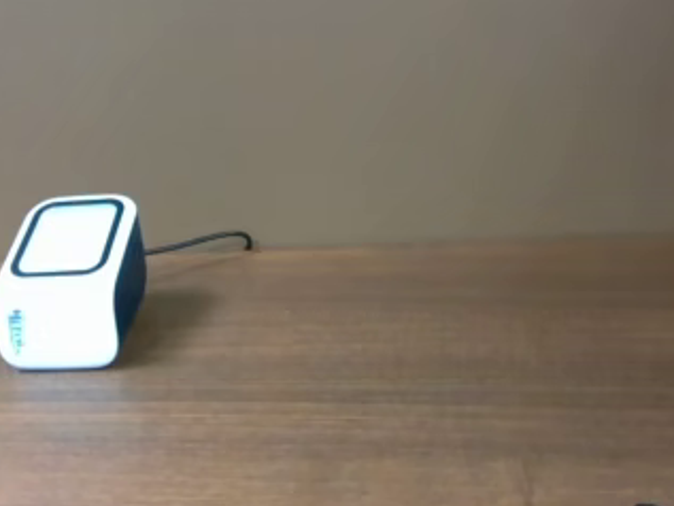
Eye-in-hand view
Estimate the distance between the camera and the scanner at pixel (x=73, y=285).
[A] 6.0 in
[B] 10.4 in
[C] 18.0 in
Answer: C
Guess how far the spot at (x=405, y=390) is from the lens.
[A] 17.0 in
[B] 27.2 in
[C] 43.6 in
[D] 69.9 in
Answer: A
please estimate depth for the spot at (x=585, y=405)
[A] 16.1 in
[B] 7.5 in
Answer: A
Compared with the spot at (x=422, y=336), is the spot at (x=105, y=175) closer to the camera?
[A] No
[B] Yes
Answer: A
For this image, determine the depth of the spot at (x=600, y=18).
[A] 11.7 in
[B] 21.9 in
[C] 6.3 in
[D] 3.4 in
Answer: B
Is the spot at (x=141, y=66) less than 30 in from the camera?
[A] Yes
[B] No
Answer: A
Estimate depth: the spot at (x=600, y=377).
[A] 46.8 in
[B] 77.4 in
[C] 28.2 in
[D] 17.1 in
Answer: D
